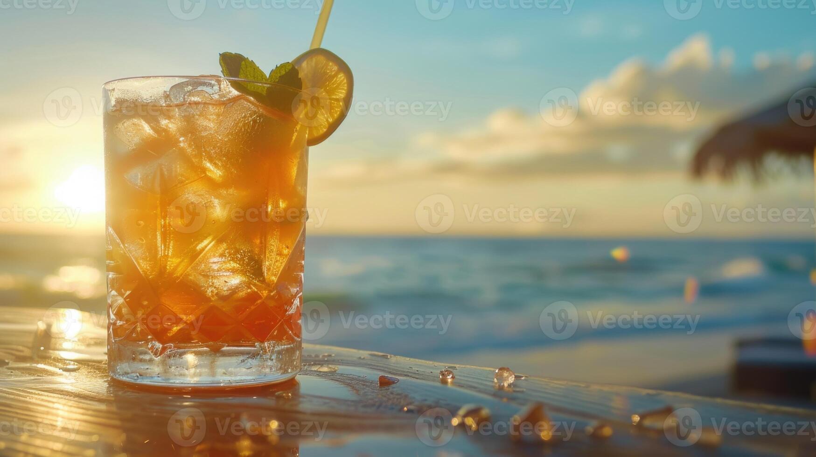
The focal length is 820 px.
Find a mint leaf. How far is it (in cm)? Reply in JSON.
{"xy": [258, 75], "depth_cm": 33.7}
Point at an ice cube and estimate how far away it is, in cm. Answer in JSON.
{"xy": [243, 141], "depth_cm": 32.1}
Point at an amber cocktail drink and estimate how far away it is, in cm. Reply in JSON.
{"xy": [204, 233], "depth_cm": 31.7}
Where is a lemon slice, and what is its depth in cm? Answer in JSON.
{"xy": [322, 93], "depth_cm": 35.7}
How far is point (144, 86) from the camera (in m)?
0.321
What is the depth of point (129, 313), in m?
0.318
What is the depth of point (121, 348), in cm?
31.2
